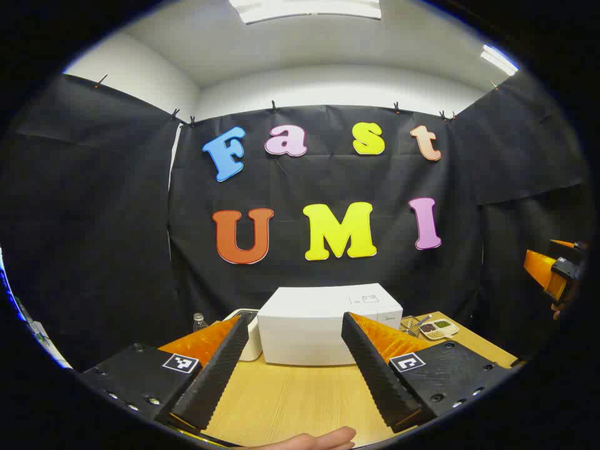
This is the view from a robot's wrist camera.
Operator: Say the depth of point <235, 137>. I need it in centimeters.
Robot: 95.9 centimetres
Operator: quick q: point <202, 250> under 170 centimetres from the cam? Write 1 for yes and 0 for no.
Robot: 1
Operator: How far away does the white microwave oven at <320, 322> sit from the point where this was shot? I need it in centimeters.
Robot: 44.5 centimetres
